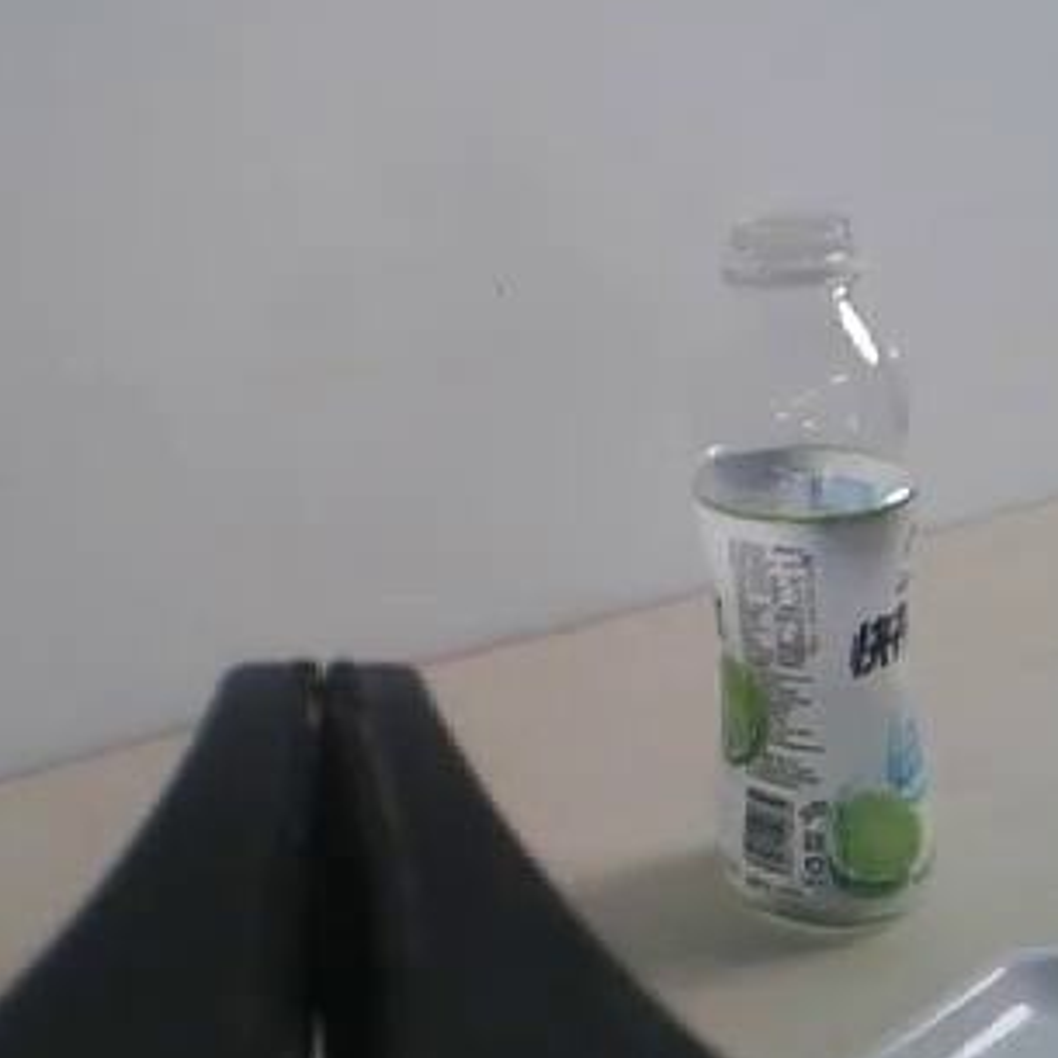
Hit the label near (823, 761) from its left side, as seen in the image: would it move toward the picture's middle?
no
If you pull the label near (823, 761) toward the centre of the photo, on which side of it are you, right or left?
left
